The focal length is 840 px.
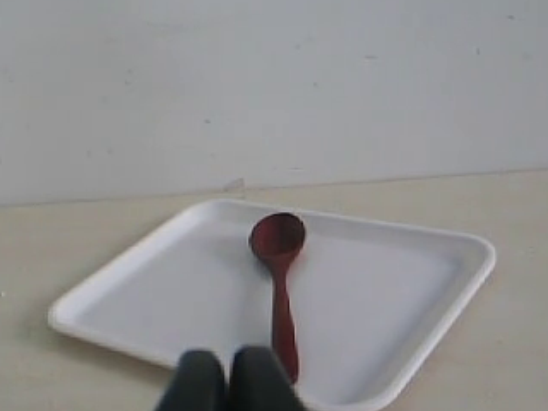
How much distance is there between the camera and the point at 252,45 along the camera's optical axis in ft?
2.159

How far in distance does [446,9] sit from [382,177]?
14.7 centimetres

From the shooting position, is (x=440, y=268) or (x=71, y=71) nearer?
(x=440, y=268)

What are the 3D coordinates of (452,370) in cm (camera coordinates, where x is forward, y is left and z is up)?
(46.9, -9.7, -9.0)

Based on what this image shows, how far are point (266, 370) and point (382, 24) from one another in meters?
0.554

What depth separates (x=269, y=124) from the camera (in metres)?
0.691

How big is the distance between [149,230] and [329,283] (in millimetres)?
188

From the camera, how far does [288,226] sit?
613mm

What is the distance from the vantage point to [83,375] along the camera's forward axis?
1.705 feet

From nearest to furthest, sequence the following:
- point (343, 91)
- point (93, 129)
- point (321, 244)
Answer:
point (321, 244) < point (343, 91) < point (93, 129)

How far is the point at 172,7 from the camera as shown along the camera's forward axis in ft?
2.143

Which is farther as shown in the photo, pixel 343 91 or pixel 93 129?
pixel 93 129

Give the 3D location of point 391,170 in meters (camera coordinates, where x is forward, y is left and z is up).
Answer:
(0.693, -0.095, 0.029)

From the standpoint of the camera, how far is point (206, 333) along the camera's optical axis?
0.535 m

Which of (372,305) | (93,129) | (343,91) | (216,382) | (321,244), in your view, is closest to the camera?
(216,382)

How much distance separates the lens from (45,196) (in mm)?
767

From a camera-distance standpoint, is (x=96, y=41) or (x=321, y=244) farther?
(x=96, y=41)

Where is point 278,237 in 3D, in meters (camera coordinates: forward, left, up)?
(0.608, -0.003, -0.023)

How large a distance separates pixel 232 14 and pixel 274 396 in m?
0.574

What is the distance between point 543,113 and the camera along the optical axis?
0.648 metres

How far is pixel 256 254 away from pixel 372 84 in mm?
169

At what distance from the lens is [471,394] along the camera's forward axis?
0.449 m

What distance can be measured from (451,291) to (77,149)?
1.194 ft
